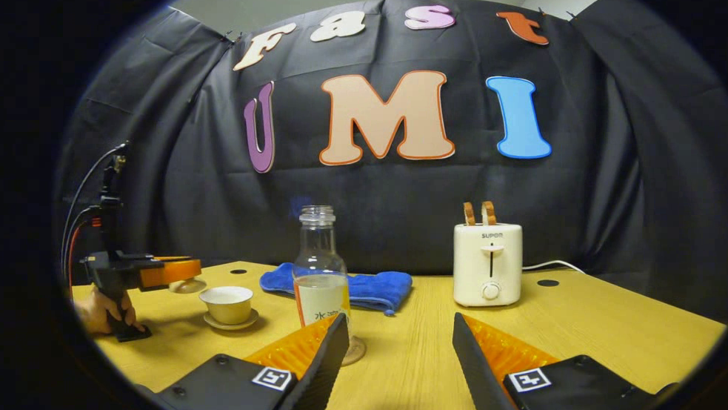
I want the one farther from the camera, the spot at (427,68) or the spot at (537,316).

the spot at (427,68)

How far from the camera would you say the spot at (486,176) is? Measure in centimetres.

52.0 cm

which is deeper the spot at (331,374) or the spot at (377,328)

the spot at (377,328)

